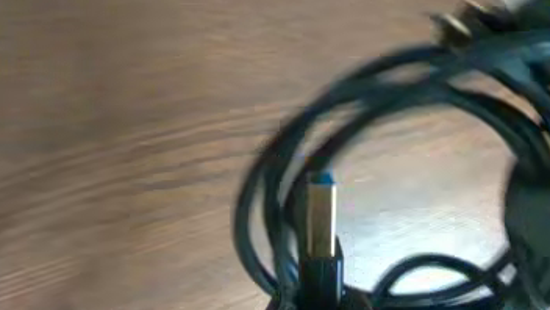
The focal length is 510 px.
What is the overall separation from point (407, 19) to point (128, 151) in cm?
22.1

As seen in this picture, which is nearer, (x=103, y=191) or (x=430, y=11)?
(x=103, y=191)

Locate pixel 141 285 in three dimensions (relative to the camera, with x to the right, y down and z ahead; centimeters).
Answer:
(-6.7, 6.7, 27.1)

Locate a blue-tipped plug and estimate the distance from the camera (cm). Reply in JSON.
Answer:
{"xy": [322, 219], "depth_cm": 8.2}

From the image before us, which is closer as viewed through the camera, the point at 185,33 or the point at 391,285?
the point at 185,33

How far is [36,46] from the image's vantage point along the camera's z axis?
0.860 feet

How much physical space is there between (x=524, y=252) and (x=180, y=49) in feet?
0.690

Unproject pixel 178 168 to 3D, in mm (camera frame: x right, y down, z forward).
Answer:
(-52, 7, 285)

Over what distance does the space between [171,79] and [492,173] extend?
25.9 centimetres

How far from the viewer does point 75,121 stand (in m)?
0.266

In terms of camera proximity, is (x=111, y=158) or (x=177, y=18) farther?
(x=177, y=18)

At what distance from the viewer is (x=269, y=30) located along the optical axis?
31.9 centimetres

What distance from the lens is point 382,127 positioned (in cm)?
34.8

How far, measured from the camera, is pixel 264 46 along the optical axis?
0.316 m

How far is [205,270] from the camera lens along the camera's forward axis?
0.285 m

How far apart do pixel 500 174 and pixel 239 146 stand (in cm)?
22.4

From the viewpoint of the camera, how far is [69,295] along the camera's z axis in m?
0.257

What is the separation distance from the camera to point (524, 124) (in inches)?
5.65
